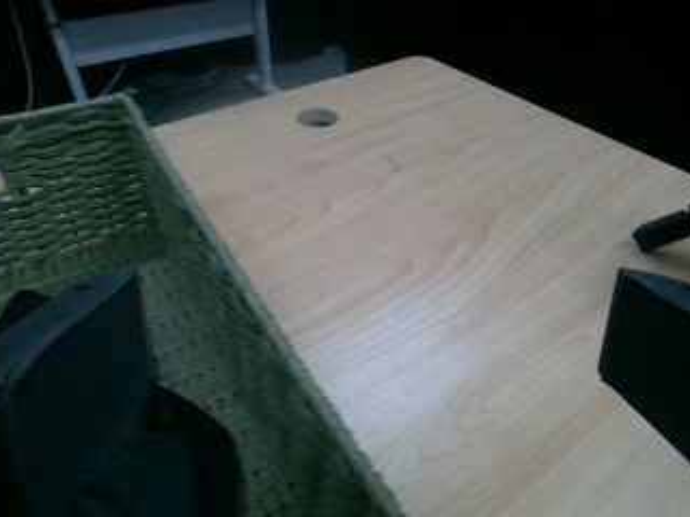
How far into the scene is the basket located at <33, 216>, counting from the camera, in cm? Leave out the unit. 33.1
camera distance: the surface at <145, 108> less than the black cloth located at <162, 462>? No.
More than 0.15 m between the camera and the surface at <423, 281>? Yes.
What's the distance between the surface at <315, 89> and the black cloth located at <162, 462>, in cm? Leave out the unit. 51.9
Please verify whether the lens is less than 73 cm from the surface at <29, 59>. No.
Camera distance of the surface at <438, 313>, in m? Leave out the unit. 0.345
